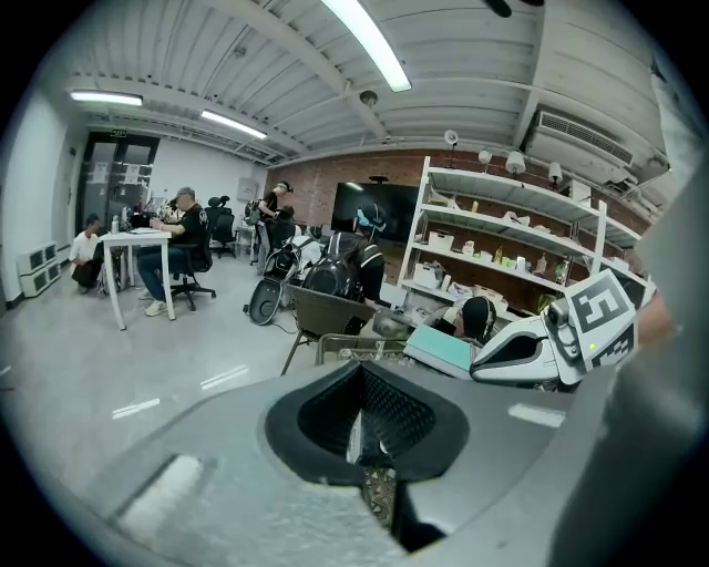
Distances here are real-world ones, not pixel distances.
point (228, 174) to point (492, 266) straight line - 560.1 centimeters.
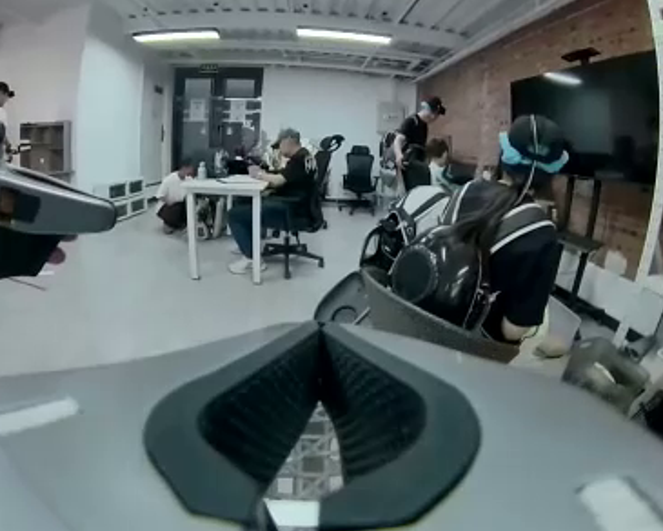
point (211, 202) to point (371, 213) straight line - 271.9 centimeters.
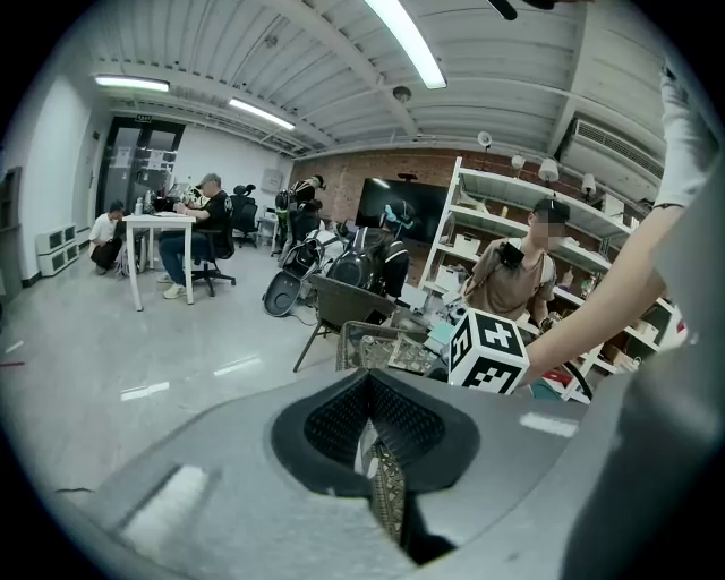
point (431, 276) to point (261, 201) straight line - 463.9 centimeters.
